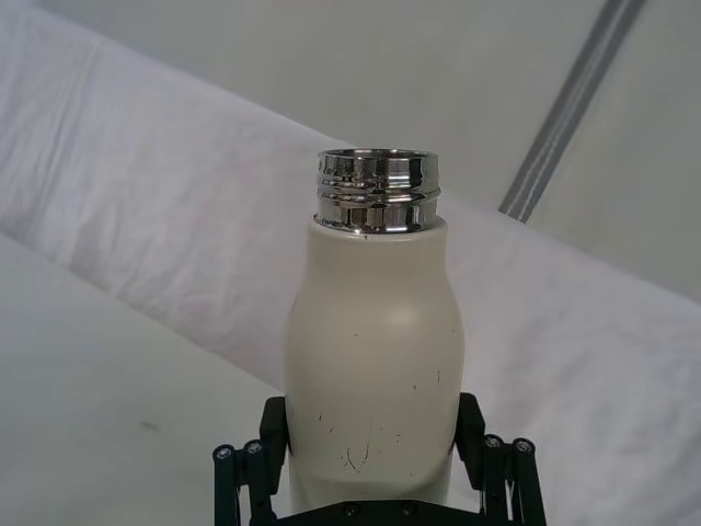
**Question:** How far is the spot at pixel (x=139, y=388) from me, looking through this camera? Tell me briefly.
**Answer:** About 0.43 meters from the camera.

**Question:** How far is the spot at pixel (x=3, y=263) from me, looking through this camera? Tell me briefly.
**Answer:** About 0.54 meters from the camera.

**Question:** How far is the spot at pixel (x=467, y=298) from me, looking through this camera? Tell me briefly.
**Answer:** About 0.54 meters from the camera.

